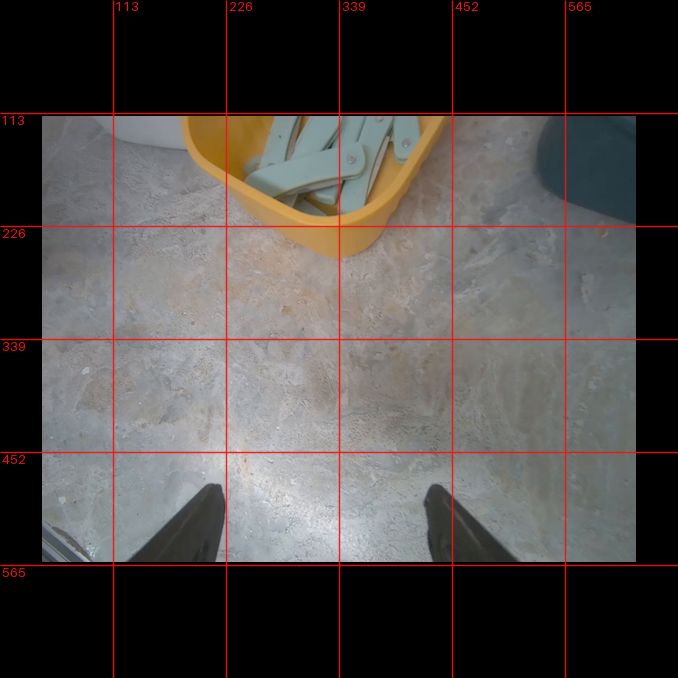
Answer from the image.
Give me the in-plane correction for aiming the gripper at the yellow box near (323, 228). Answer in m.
0.001 m left, 0.082 m up
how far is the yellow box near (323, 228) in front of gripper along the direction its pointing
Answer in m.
approx. 0.104 m
